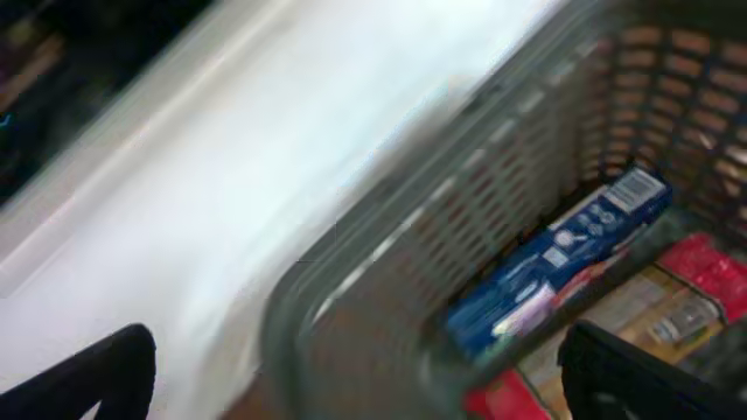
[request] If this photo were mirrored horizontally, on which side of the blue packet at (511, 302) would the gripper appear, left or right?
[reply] right
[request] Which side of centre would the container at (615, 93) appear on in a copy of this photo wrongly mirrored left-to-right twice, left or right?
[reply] right
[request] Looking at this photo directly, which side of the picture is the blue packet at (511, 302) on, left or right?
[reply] right
